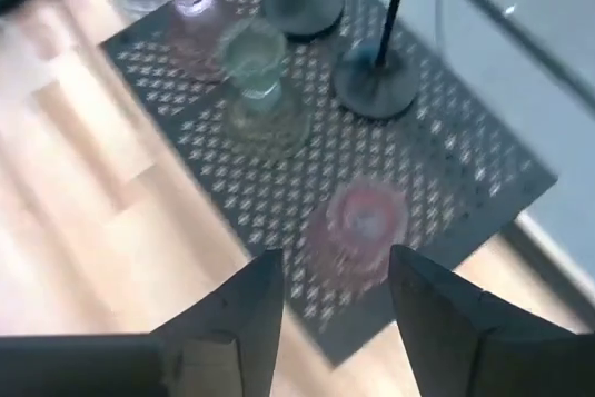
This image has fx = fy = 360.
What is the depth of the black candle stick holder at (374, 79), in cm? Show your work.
True span ~ 5.3 cm
Edge pixels: (334, 71), (400, 55)
Apparent span = sqrt((400 - 334)**2 + (71 - 55)**2) = 68 px
Depth = focal length * true span / apparent span = 360 * 5.3 / 68 = 28.1 cm
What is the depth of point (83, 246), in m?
0.400
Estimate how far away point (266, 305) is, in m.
0.073
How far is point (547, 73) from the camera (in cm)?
143.4
